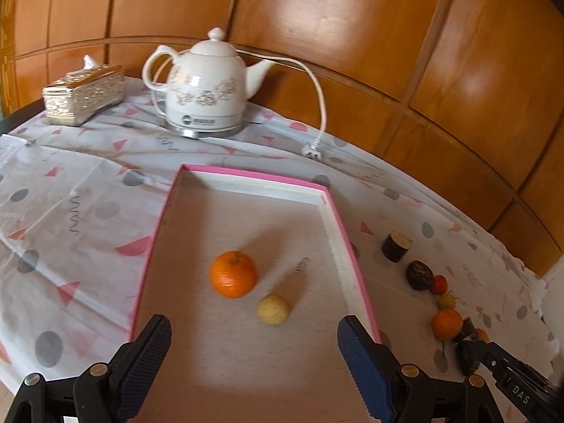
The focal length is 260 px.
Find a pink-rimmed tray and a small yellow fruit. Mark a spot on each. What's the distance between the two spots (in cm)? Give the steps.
Pink-rimmed tray: at (245, 395), depth: about 16.4 cm
Small yellow fruit: at (273, 309), depth: about 19.4 cm
Offset across the image: about 6.3 cm
Depth offset = 19.4 - 16.4 = 3.0 cm
Distance = sqrt(offset across the image^2 + depth offset^2) = sqrt(6.3^2 + 3.0^2) = 7.0 cm
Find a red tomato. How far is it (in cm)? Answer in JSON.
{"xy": [438, 287], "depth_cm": 28.2}
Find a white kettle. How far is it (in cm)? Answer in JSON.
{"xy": [208, 87], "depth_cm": 34.2}
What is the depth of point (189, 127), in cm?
39.4
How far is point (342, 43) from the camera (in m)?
0.34
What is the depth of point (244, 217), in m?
0.29
